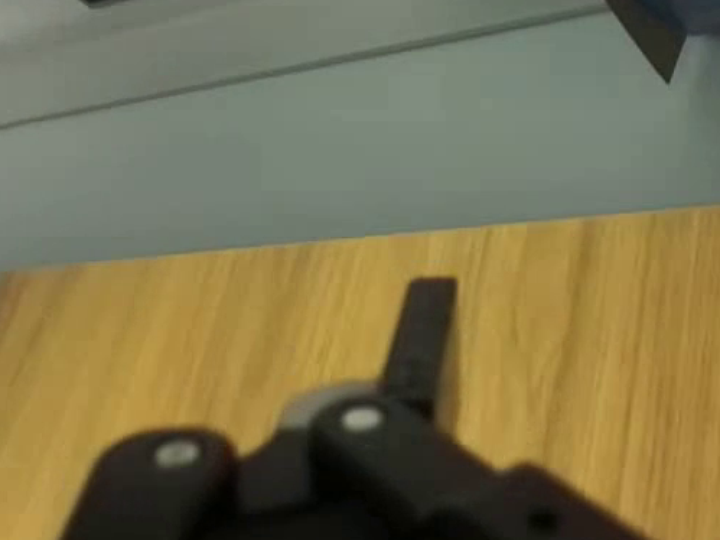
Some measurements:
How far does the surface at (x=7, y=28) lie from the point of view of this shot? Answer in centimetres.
146.4cm
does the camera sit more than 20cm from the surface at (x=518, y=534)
No
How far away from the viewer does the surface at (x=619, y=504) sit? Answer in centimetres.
31.4cm
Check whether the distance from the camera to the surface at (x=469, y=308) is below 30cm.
No
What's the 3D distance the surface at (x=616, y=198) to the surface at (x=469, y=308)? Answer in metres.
0.457m
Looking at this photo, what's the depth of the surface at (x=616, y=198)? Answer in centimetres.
80.5cm
